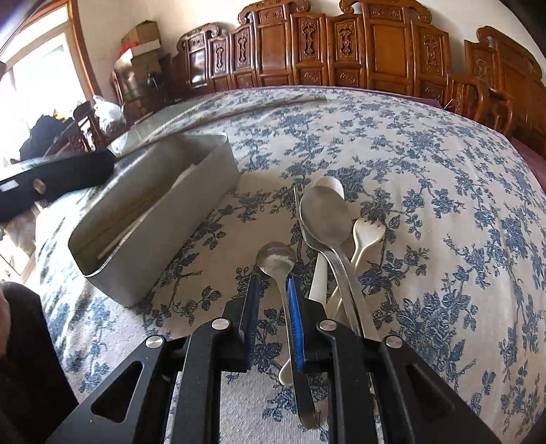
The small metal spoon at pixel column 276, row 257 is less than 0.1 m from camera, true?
no
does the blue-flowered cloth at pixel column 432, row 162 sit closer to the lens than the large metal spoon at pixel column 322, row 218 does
no
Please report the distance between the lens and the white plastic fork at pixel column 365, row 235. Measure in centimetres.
14.6 cm
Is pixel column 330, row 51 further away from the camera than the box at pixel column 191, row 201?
yes
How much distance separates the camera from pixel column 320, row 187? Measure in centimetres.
17.1 cm
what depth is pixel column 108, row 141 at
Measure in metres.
1.285 m
